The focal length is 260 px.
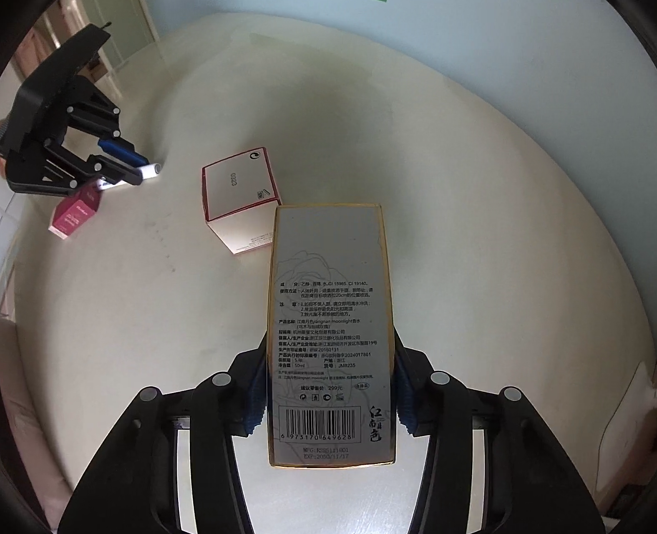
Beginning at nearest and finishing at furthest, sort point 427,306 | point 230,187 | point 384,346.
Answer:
1. point 384,346
2. point 230,187
3. point 427,306

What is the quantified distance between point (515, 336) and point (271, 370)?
15.5cm

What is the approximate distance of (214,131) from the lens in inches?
7.72

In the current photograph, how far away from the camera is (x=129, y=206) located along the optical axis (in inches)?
6.77

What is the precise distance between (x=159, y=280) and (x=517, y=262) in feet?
0.843

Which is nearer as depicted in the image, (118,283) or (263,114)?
(118,283)

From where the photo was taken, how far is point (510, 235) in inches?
6.25

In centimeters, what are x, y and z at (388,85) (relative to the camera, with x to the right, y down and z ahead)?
(6.4, -19.5, 21.8)

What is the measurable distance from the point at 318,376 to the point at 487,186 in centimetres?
19.2

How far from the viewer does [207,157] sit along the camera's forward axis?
18.5cm

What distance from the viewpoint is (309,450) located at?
7.6 cm

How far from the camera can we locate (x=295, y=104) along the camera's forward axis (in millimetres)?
205

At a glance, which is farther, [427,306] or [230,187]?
[427,306]

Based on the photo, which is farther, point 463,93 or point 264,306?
point 463,93

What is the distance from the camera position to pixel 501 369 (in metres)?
0.127

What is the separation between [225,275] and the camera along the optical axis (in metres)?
0.151

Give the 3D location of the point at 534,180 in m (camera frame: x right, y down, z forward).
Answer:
(0.201, -0.085, 0.179)

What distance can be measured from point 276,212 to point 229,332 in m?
0.076

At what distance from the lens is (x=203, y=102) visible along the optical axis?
0.708 feet

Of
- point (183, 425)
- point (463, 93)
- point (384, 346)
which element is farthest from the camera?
point (463, 93)

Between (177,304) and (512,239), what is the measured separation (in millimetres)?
244

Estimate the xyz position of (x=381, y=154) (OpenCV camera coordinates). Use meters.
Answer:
(0.041, -0.087, 0.181)

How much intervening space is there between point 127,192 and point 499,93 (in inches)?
16.55
